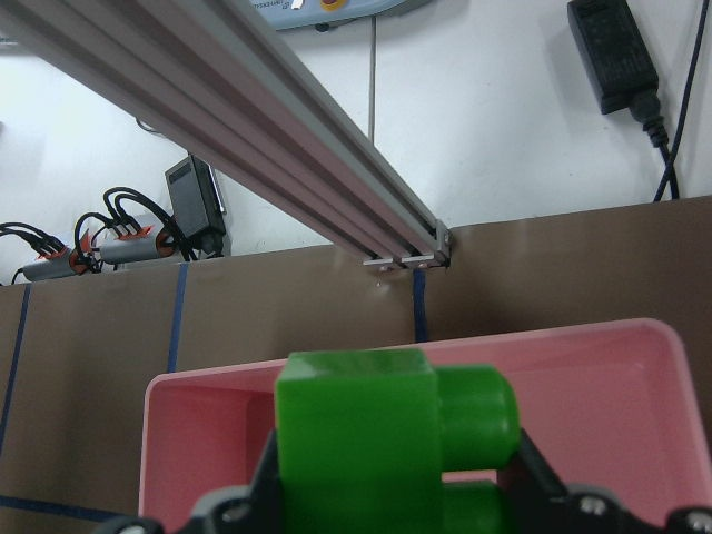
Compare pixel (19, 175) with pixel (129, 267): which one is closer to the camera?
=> Pixel (129, 267).
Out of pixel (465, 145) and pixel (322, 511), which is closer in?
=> Pixel (322, 511).
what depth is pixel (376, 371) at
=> 12.9 cm.
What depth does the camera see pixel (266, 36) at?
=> 19.0 cm.
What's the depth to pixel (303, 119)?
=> 21.0 cm.
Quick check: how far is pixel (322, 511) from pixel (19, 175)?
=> 90.0 cm.
